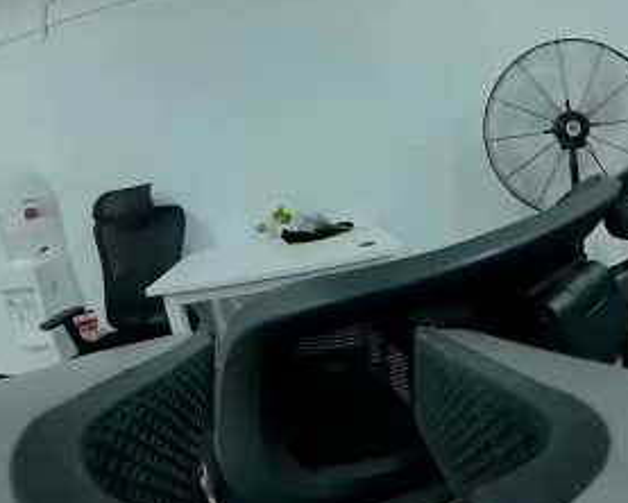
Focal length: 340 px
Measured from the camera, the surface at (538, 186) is 1604 mm away.
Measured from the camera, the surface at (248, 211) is 1860 mm away.
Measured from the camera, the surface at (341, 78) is 1710 mm away.
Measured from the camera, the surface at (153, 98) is 1697 mm away.
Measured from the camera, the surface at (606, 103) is 1214 mm away.
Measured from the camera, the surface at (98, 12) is 1558 mm away.
